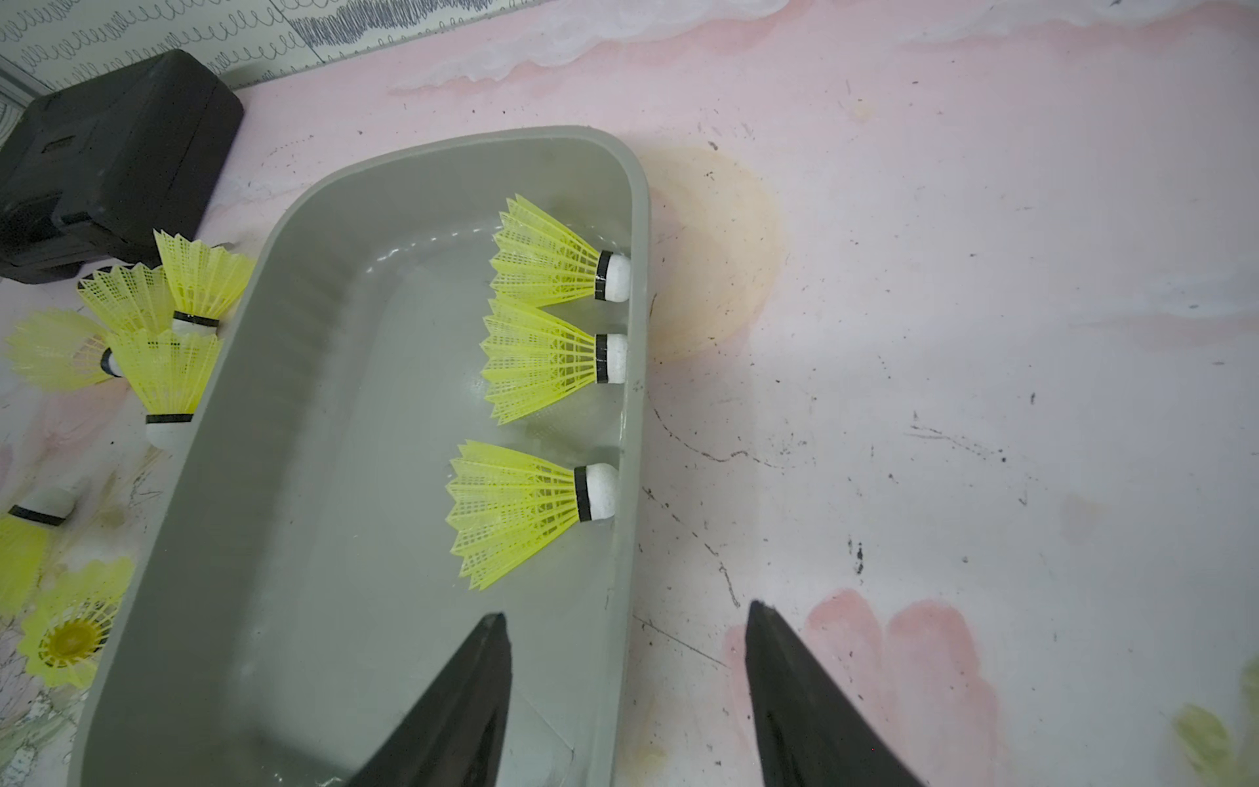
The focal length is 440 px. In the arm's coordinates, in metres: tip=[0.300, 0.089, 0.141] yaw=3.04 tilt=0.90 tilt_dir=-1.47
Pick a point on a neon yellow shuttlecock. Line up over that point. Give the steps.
Neon yellow shuttlecock: pixel (553, 269)
Going straight down, the gripper lands at: (690, 613)
Offset right in the image ≈ -0.062 m
Offset up in the image ≈ 0.160 m
Image right, in the arm's axes = (cos(yaw), sin(yaw)) = (cos(3.04), sin(3.04)) = (-0.995, 0.101)
Image up, in the arm's axes = (-sin(yaw), cos(yaw)) = (-0.101, -0.995)
Move = offset right · image right + offset up · image up = -0.062 · (-0.995, 0.101) + 0.160 · (-0.101, -0.995) = (0.046, -0.165) m
New position = tip + move = (0.300, 0.089) + (0.046, -0.165) = (0.346, -0.076) m
Distance to move = √(0.046² + (-0.165)²) = 0.171 m
Lined up before the move (within 0.02 m)? 0.171 ≥ 0.02, so no
